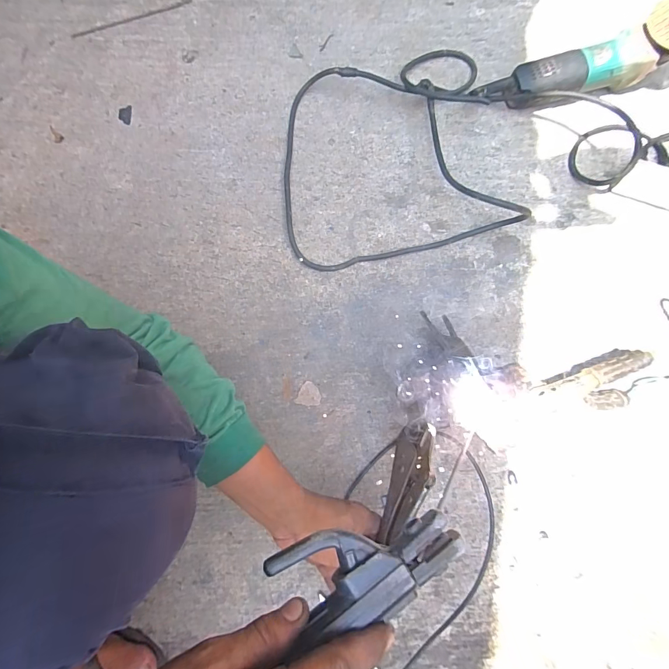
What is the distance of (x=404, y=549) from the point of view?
242 mm

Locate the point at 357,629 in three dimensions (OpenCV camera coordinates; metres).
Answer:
(0.012, 0.169, 0.226)

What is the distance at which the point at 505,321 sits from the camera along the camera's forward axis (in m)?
0.57

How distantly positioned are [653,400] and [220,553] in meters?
0.65

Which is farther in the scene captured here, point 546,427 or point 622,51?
point 622,51

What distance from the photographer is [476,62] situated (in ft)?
2.10

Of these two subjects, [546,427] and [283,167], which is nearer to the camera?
[546,427]

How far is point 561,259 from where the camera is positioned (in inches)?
23.44

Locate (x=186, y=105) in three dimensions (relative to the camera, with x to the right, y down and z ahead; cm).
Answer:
(-24.9, -38.2, 58.4)

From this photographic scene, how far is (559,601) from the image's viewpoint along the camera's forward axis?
52.8 cm

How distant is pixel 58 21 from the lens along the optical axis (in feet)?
1.95

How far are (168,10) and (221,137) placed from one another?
0.27 m

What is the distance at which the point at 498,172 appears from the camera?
1.991 ft

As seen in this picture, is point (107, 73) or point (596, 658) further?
point (107, 73)

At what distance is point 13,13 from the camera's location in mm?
602

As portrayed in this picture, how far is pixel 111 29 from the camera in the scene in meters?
0.59

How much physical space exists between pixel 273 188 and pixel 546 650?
0.73m

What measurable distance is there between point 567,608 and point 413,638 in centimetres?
20.8

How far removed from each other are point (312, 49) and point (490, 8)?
1.110 ft

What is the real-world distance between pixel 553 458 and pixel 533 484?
1.77 inches

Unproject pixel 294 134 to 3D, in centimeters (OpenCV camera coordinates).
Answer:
(-6.8, -33.0, 58.9)
